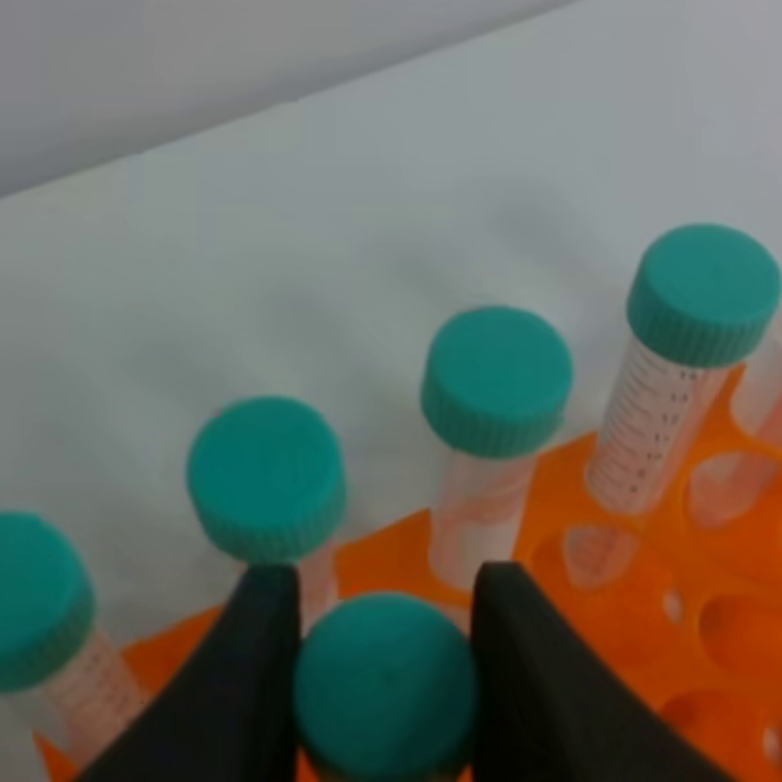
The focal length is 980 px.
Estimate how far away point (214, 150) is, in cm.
34.3
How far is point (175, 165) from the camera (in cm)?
33.8
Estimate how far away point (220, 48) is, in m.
0.34
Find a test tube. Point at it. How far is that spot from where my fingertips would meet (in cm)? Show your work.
Where the fingertips would meet: at (388, 637), depth ≈ 12.4 cm
Test tube: at (383, 688), depth ≈ 10.3 cm
Ahead = object depth - fingertip depth = 10.3 - 12.4 = -2.1 cm
Right of the fingertips ≈ -0.1 cm
Down from the fingertips ≈ 0.0 cm
Straight-line distance = √(ahead² + right² + down²) = √((-2.1)² + (-0.1)² + 0.0²) = 2.1 cm
